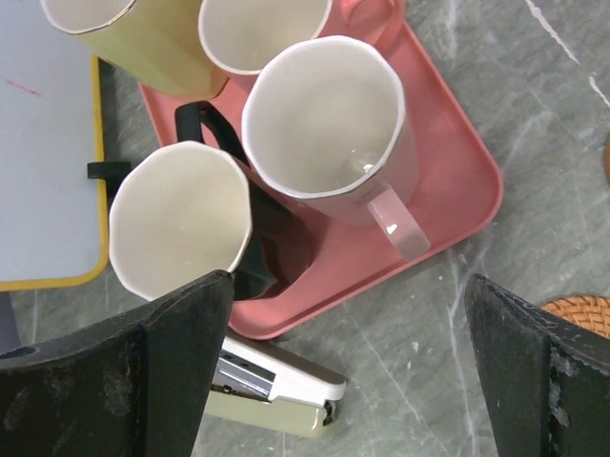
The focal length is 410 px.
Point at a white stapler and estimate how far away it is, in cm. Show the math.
Position in the image: (274, 386)
Edge pixels: (267, 428), (287, 351)
Apparent size = sqrt((287 - 267)^2 + (428 - 351)^2) = 80 px
Physical size: about 5.0 cm
Distance from the camera = focal length * physical size / apparent size = 410 * 5.0 / 80 = 25.6 cm
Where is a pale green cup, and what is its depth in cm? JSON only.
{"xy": [122, 28], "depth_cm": 24.5}
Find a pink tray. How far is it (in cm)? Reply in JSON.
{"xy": [456, 205], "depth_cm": 28.4}
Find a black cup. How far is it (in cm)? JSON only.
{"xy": [180, 218], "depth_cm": 22.5}
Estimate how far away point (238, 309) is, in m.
0.306
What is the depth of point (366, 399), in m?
0.279
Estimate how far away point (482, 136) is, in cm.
29.2
